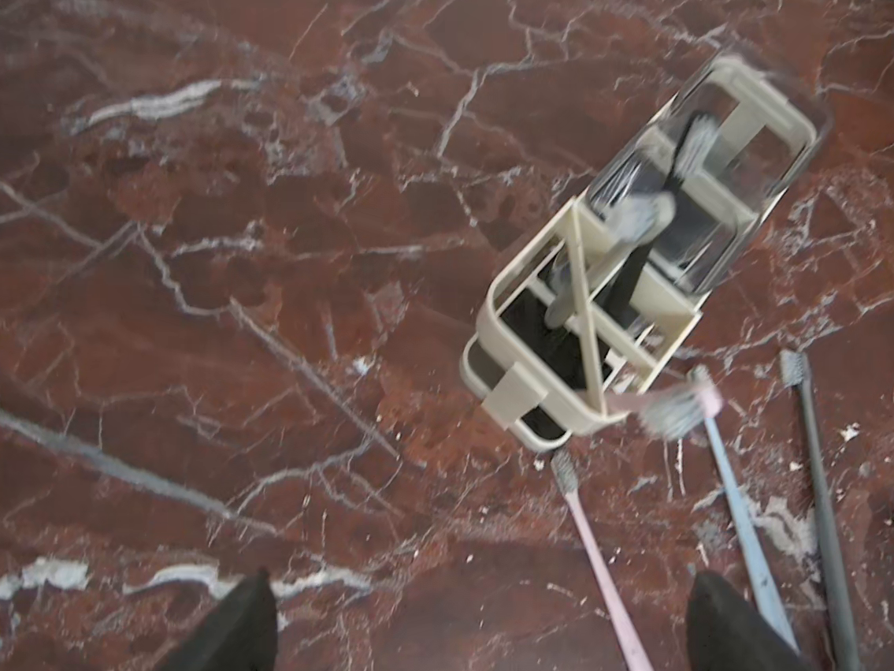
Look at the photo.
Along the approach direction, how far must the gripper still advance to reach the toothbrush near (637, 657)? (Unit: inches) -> 4.6
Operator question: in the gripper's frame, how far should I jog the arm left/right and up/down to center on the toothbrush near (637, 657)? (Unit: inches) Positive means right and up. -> 3.4, -8.2
